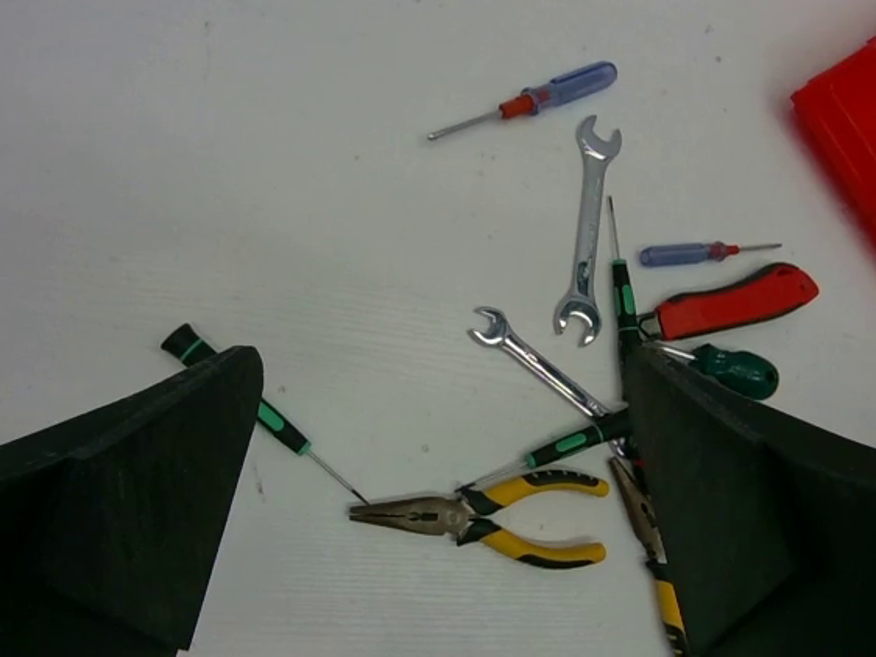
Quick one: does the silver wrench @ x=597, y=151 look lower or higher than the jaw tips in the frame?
The silver wrench @ x=597, y=151 is higher in the frame.

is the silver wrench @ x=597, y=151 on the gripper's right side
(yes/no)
yes

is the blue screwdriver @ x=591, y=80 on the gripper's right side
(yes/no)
yes

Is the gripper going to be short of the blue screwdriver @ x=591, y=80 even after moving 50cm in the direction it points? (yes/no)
no

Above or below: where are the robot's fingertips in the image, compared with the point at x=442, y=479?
The robot's fingertips appear above the point at x=442, y=479 in the image.

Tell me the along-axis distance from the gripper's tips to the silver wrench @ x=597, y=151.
Looks like 281mm.

